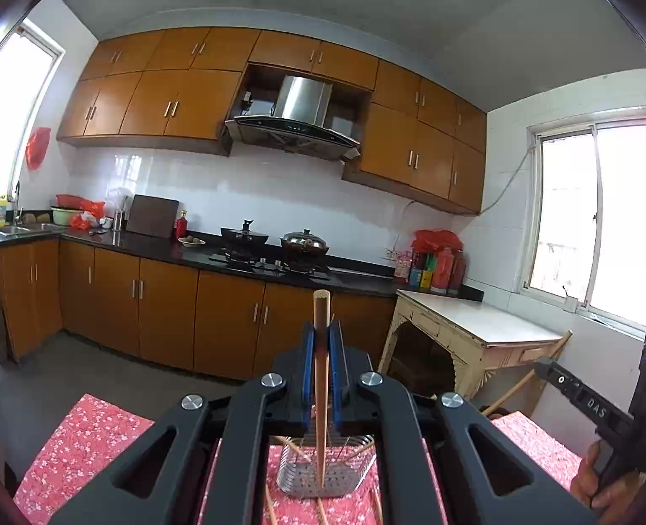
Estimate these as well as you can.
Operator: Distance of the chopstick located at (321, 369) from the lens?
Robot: 0.110 m
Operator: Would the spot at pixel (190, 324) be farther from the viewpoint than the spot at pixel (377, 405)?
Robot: yep
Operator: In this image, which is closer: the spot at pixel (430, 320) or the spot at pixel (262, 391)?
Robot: the spot at pixel (262, 391)
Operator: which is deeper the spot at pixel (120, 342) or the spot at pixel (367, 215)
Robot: the spot at pixel (367, 215)
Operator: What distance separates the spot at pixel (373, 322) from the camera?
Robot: 1.480 m
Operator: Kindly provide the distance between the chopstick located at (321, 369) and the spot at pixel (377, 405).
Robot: 0.046 m
